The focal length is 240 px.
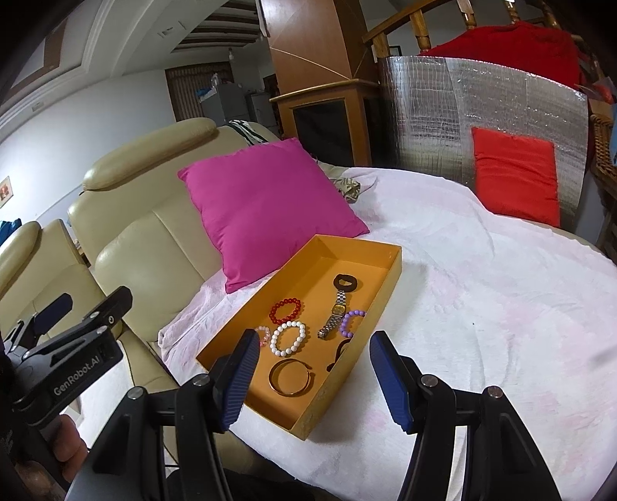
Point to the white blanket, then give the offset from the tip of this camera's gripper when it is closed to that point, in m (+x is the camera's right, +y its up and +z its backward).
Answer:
(482, 308), offset (0.303, -0.031, -0.210)

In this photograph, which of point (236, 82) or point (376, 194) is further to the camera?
point (236, 82)

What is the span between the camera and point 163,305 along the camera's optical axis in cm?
48.7

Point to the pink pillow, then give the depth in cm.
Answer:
(266, 200), 51.6 cm

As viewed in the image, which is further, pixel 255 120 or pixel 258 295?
pixel 255 120

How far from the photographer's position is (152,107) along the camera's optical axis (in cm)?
259.7

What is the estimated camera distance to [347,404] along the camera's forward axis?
0.920ft

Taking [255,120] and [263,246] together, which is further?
[255,120]

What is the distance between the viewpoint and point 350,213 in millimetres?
616

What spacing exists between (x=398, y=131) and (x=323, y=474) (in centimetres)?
122.9

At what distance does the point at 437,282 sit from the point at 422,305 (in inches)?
2.68

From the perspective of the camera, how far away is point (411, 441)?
0.22 m

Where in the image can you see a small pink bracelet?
(263, 334)

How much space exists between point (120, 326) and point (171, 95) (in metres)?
4.44

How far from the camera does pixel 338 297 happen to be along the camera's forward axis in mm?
426

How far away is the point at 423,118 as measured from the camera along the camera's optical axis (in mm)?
817

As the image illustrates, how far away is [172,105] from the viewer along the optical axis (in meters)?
2.91

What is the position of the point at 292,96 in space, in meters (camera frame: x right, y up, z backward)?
(-0.087, 0.782, -0.851)

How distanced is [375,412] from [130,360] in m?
0.55

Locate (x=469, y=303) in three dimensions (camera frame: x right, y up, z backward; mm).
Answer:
(284, -58, -358)
